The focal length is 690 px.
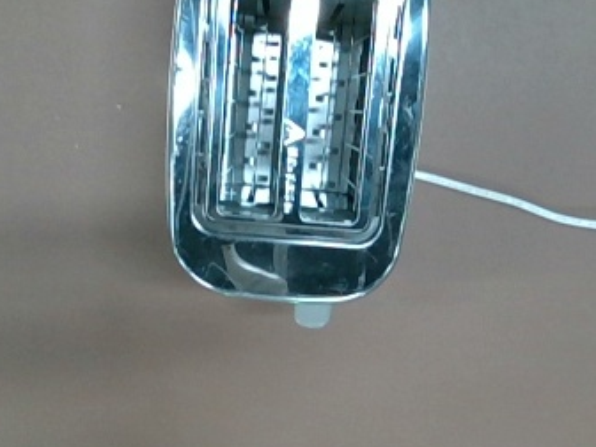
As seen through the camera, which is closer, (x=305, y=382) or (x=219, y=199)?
(x=219, y=199)

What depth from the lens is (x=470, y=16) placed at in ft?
1.914

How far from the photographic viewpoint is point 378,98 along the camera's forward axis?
0.424 meters

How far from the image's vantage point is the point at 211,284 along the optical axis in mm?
434

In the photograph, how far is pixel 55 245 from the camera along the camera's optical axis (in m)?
0.605

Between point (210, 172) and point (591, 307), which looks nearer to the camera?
point (210, 172)

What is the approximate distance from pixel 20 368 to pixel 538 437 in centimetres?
49.1

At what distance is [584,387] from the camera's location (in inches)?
25.26

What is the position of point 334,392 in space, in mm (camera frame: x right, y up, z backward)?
(34, -158, -635)

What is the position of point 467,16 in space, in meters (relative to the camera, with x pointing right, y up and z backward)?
(0.142, 0.173, -0.583)

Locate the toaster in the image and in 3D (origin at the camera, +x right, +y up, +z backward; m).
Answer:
[295, 93], at (-0.002, 0.078, -0.416)

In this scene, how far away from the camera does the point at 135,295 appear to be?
0.615 metres

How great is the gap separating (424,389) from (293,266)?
0.889 feet

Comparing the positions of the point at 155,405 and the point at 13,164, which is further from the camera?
the point at 155,405

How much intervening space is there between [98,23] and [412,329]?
38.1 cm

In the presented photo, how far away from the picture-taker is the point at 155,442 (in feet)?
2.094

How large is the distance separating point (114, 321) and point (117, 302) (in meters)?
0.019

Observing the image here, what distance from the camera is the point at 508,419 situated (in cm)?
64.5
